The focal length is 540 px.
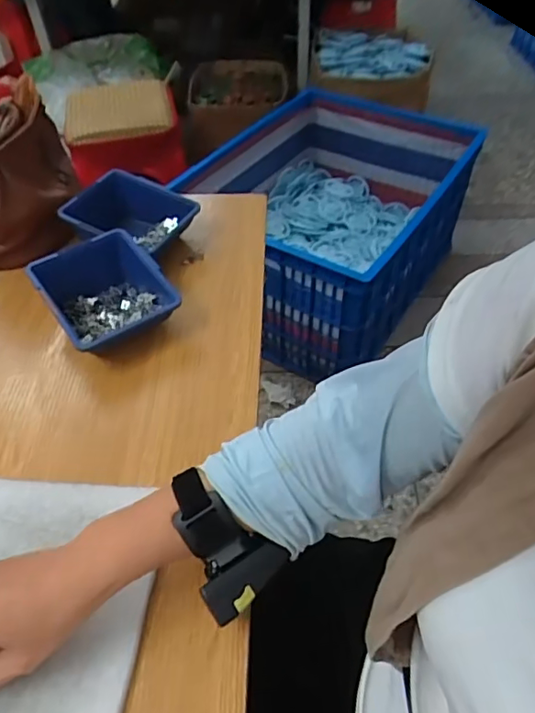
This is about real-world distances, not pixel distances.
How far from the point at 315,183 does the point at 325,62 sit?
46.6 cm

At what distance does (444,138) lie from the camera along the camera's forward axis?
4.992 feet

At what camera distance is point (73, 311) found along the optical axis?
0.612 m

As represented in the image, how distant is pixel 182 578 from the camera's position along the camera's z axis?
421mm

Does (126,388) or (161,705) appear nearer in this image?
(161,705)

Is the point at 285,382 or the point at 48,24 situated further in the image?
the point at 48,24

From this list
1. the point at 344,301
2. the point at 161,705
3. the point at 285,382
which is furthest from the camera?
the point at 285,382

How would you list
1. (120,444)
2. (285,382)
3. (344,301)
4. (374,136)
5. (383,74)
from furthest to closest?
(383,74) > (374,136) > (285,382) > (344,301) > (120,444)

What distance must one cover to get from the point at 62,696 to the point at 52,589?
8.8 cm

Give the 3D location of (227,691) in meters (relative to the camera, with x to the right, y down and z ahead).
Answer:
(-0.028, 0.229, 0.373)

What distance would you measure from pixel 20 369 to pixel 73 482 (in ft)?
0.527

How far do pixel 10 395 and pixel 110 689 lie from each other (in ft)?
0.998

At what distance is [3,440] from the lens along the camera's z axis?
0.517 metres

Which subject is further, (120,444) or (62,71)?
(62,71)

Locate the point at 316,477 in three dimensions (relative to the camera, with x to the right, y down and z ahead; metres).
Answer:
(0.034, 0.085, 0.380)

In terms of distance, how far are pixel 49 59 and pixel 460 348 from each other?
1946mm

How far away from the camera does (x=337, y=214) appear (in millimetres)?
1641

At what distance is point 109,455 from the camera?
0.512m

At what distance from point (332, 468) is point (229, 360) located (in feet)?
0.763

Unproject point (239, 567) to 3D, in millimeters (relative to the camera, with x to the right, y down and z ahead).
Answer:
(-19, 147, 379)

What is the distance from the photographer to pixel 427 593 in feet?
0.914

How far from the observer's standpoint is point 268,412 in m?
1.380

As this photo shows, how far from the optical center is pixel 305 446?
37.4 centimetres
